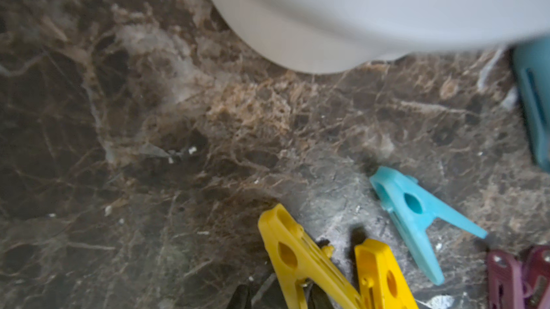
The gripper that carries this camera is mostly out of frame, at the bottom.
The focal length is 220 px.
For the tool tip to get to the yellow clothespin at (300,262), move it 0.8 centimeters to the right, 2.1 centimeters up and 0.1 centimeters back.
